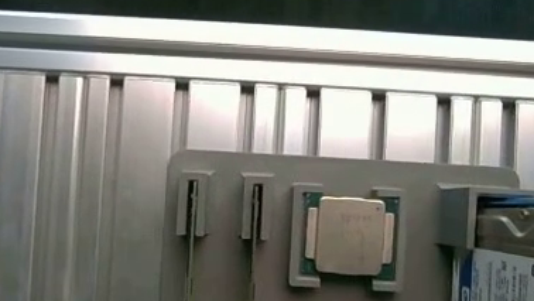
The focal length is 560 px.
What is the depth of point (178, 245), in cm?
33.1
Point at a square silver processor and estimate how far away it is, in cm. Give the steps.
Pixel: (349, 223)
Endpoints: (350, 198), (350, 274)
Apparent size = 274 - 198 = 76 px
Physical size ~ 4.3 cm
Distance from the camera = focal length * physical size / apparent size = 560 * 4.3 / 76 = 31.7 cm
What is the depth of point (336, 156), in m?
0.336
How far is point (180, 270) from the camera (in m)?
0.330
